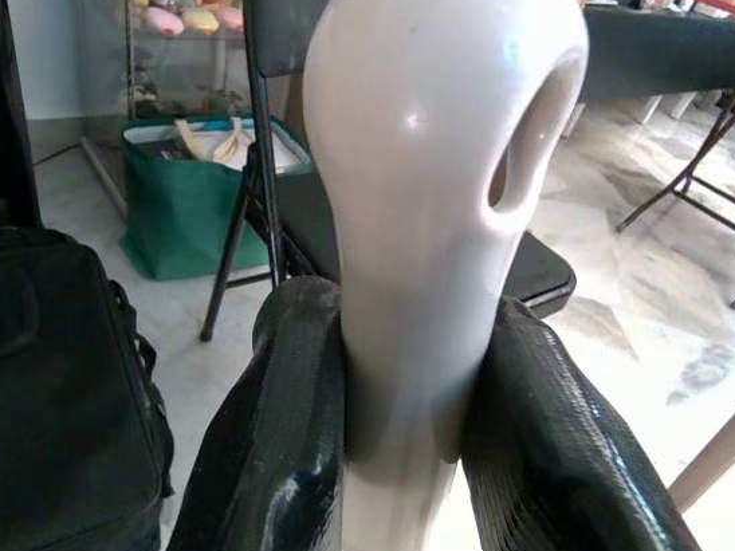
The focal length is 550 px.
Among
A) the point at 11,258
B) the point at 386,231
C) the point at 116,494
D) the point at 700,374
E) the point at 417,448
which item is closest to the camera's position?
the point at 386,231

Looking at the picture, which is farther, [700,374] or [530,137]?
[700,374]

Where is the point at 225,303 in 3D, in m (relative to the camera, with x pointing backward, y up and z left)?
(-1.093, -0.056, 0.285)

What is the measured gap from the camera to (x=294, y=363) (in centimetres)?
6.7

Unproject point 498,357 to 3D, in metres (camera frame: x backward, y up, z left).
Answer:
(-0.072, -0.011, -0.017)

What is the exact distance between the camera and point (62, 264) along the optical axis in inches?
31.12

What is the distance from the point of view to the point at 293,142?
1.177 meters

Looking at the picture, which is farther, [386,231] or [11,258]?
[11,258]

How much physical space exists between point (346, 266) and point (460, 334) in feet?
0.054

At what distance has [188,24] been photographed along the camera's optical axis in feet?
3.415

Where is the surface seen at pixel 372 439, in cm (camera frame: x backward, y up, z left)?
(-8.0, -2.4, -0.1)

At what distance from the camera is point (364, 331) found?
0.069 metres

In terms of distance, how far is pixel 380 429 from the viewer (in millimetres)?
78

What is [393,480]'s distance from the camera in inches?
3.41

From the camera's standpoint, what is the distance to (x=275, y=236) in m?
0.690

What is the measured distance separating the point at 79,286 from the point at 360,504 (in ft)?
2.591

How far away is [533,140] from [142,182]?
3.444ft

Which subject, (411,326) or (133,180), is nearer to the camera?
(411,326)

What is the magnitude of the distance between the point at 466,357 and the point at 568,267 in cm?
79.8

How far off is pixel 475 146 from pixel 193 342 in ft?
3.324

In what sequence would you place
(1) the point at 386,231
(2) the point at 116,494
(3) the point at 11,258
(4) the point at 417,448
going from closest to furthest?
(1) the point at 386,231 < (4) the point at 417,448 < (2) the point at 116,494 < (3) the point at 11,258

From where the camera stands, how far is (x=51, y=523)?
53.2 centimetres

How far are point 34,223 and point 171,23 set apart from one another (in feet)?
1.457
